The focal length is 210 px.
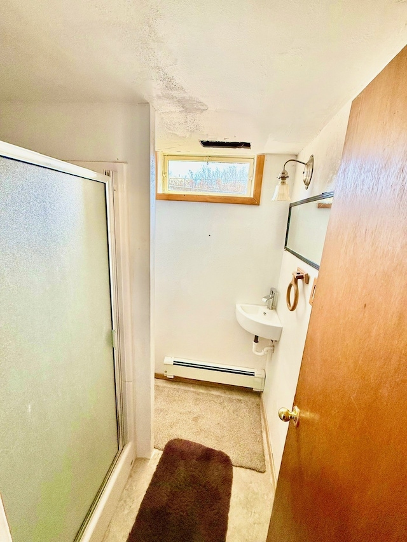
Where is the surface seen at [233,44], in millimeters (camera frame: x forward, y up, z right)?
(642, 690, 90)

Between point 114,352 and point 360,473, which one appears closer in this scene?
point 360,473

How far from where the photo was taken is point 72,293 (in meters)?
0.85

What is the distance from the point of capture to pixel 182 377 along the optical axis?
2.24m

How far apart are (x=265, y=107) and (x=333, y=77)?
30 centimetres

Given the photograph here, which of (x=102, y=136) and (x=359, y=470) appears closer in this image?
(x=359, y=470)

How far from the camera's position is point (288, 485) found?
0.84 m

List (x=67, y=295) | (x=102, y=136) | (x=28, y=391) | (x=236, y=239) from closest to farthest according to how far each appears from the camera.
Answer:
1. (x=28, y=391)
2. (x=67, y=295)
3. (x=102, y=136)
4. (x=236, y=239)

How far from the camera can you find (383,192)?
0.46 metres

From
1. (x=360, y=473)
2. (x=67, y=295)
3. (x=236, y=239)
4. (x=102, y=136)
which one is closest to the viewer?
(x=360, y=473)

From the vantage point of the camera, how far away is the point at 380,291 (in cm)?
45

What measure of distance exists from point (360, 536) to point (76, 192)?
125 centimetres

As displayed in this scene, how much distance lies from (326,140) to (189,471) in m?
2.22

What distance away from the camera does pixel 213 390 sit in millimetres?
2189

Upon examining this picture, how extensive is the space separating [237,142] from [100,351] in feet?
5.34

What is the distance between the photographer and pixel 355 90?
2.73ft

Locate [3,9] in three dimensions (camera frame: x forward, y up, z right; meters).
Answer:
(0.57, 0.71, -0.54)

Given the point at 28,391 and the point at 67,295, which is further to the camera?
the point at 67,295

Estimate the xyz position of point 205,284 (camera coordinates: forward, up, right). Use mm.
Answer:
(2037, -129, 15)

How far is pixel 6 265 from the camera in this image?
593mm

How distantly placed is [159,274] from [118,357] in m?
0.94

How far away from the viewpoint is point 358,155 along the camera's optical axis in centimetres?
59

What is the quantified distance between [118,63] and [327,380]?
127 cm
